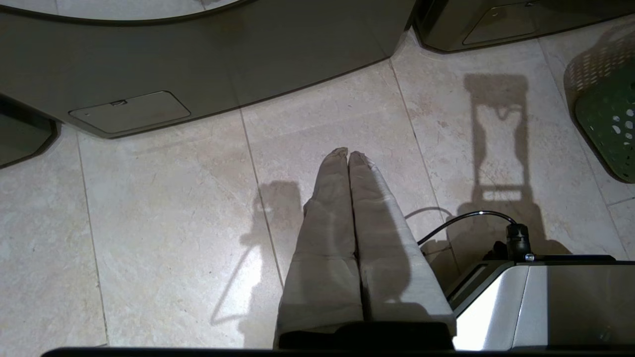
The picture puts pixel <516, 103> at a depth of 68 cm.
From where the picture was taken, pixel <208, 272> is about 61 cm away.
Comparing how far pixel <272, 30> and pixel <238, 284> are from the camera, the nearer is pixel <272, 30>.
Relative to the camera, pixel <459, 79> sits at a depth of 69 cm.
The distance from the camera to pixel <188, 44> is 43 cm.
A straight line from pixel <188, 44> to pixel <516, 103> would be 64 cm long.
